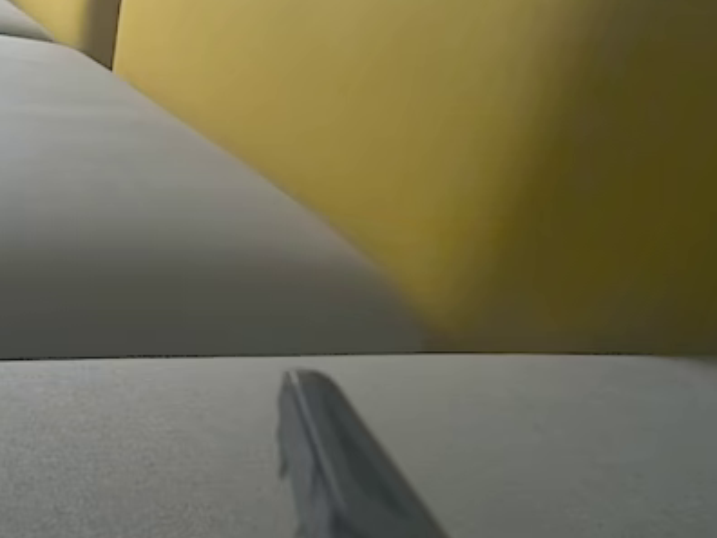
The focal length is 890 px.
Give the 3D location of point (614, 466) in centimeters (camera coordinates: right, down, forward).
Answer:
(11.8, 9.5, 46.8)

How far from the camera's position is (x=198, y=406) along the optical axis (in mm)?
428

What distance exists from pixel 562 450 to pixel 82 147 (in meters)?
0.576

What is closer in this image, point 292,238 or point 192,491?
point 192,491

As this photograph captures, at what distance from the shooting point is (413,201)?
2.819 ft

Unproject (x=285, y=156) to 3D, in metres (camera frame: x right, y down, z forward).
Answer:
(-0.085, -0.130, 1.050)

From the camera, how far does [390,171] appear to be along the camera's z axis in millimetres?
889

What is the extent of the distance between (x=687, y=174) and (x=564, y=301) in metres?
0.131

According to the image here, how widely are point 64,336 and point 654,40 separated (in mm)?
480

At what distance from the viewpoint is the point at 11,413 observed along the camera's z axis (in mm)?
376

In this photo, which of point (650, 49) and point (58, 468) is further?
point (650, 49)

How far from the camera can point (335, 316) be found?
748 mm

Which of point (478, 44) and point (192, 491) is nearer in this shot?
point (192, 491)

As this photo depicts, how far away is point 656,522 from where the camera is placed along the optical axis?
1.398ft

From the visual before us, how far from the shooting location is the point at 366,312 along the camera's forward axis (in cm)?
77.3

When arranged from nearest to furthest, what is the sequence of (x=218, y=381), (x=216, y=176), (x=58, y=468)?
1. (x=58, y=468)
2. (x=218, y=381)
3. (x=216, y=176)

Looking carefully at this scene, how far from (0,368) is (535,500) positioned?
25.9 cm

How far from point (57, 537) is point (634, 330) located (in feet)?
1.994

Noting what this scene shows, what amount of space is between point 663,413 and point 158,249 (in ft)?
1.165

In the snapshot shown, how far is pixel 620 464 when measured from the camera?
47.4cm

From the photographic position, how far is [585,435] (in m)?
0.499

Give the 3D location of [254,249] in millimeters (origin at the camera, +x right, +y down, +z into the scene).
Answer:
(-84, -17, 739)

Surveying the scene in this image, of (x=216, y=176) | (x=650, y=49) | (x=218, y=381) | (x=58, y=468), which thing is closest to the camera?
(x=58, y=468)
